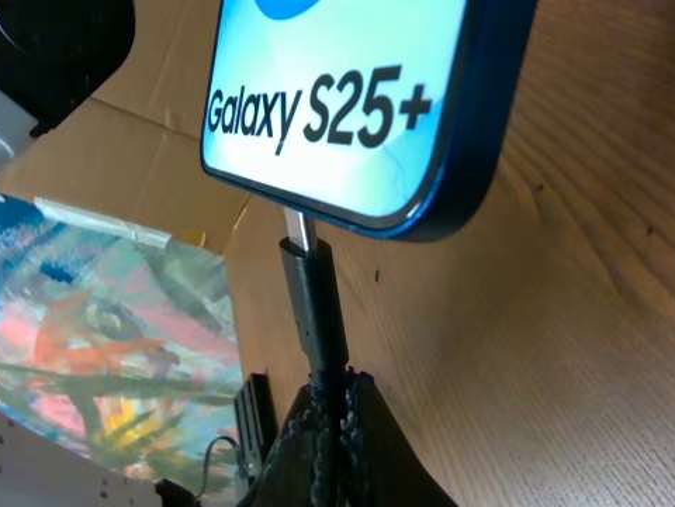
Depth of the spot at pixel (667,41) from the viewer (centimeters)? A rough figure will do.
29 cm
Depth of the charger at (307,289) from the viewer (centimeters)? A rough figure will do.
8 cm
Depth of the phone at (350,99) from the viewer (centimeters)? A rough figure will do.
6 cm
Depth of the spot at pixel (215,373) from the viewer (centimeters)? A rough figure will do.
120 cm
Depth of the spot at pixel (605,106) from the viewer (centimeters)? A rough figure will do.
31 cm
